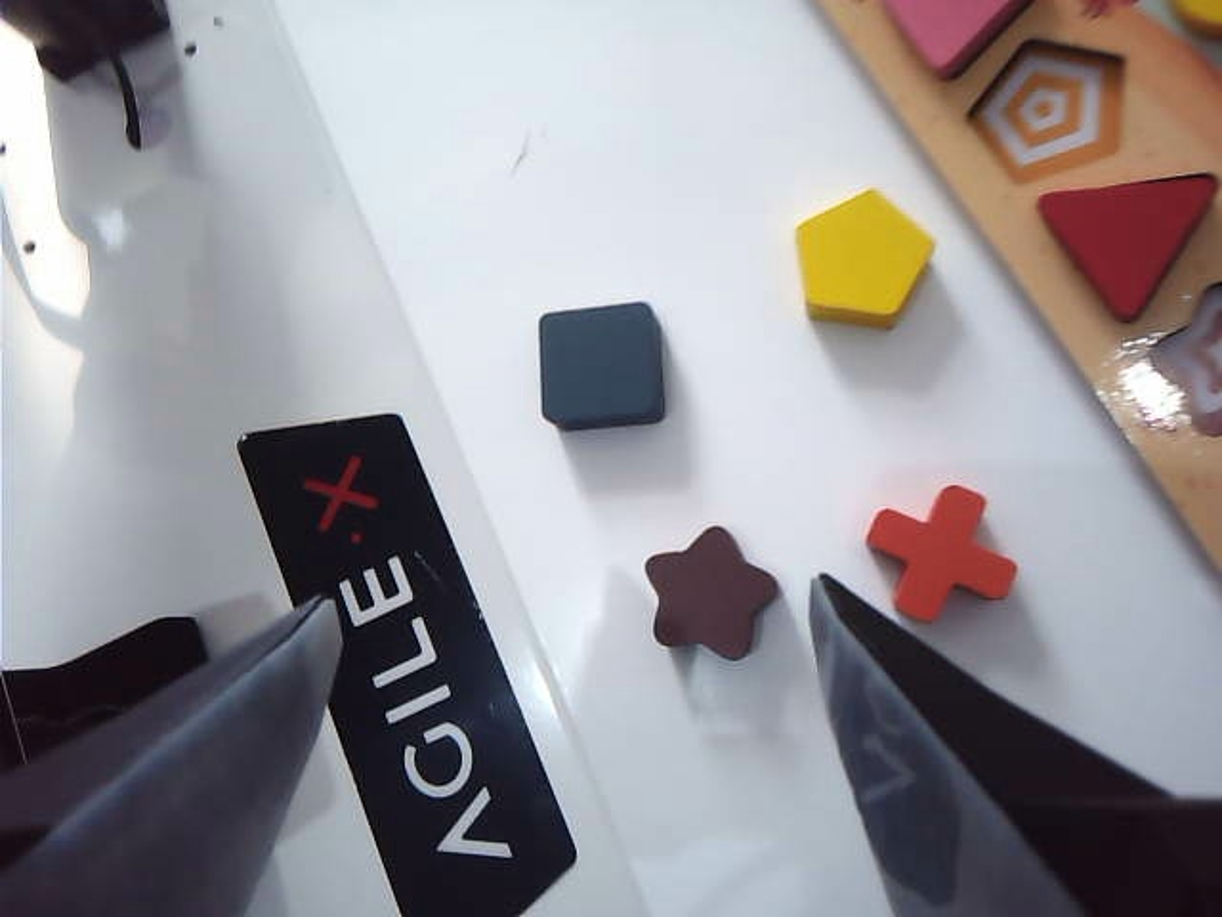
Is the claim 'the yellow pentagon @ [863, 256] is not on the right side of the photo' correct?
no

Does the part of the wooden puzzle board @ [1173, 86] fall inside the left half of the frame?
no

